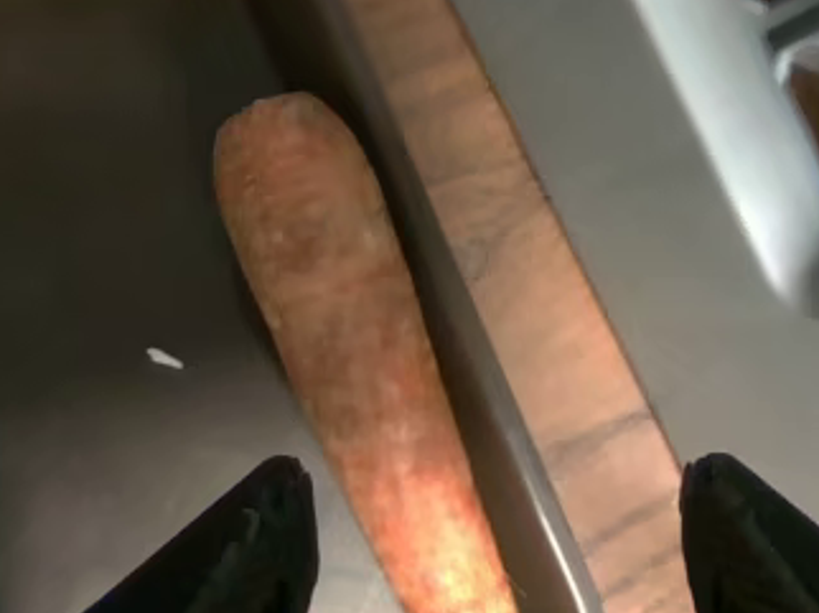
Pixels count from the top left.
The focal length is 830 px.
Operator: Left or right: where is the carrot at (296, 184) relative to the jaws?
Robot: With respect to the fingers, the carrot at (296, 184) is located on the left.
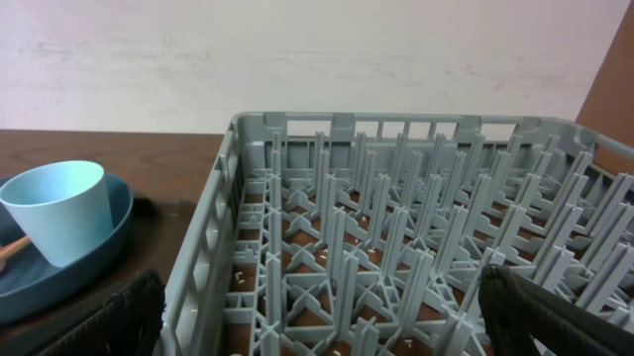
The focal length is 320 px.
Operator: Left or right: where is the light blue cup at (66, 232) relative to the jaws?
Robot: With respect to the fingers, the light blue cup at (66, 232) is located on the left.
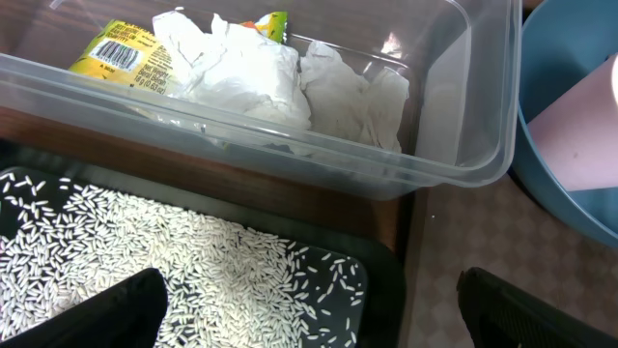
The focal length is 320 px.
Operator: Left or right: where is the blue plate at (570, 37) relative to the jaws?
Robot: With respect to the fingers, the blue plate at (570, 37) is located on the right.
